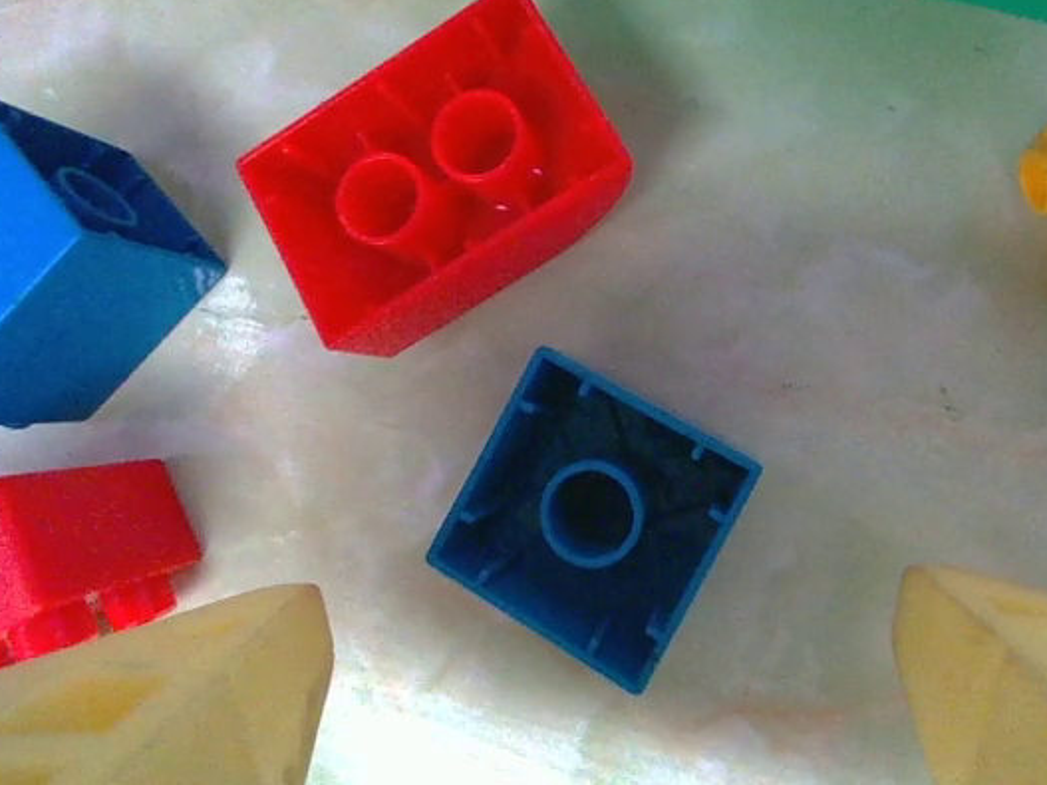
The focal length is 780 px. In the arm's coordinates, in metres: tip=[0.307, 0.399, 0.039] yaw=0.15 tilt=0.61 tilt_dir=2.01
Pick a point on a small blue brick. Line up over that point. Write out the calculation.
Small blue brick: at (597, 507)
Spot straight below the gripper: (624, 594)
Error right in the picture ~ -0.004 m
Error up in the picture ~ 0.011 m
Picture right, in the arm's axes = (cos(yaw), sin(yaw)) = (cos(0.15), sin(0.15)) = (0.989, 0.149)
Picture up, in the arm's axes = (-sin(yaw), cos(yaw)) = (-0.149, 0.989)
Move = error right * picture right + error up * picture up = -0.004 * (0.989, 0.149) + 0.011 * (-0.149, 0.989) = (-0.006, 0.010) m
Target = tip + move = (0.307, 0.399) + (-0.006, 0.010) = (0.301, 0.409) m
Distance to move = sqrt((-0.006)**2 + 0.010**2) = 0.012 m
Lined up before moving (within 0.02 m)? 0.012 < 0.02, so yes
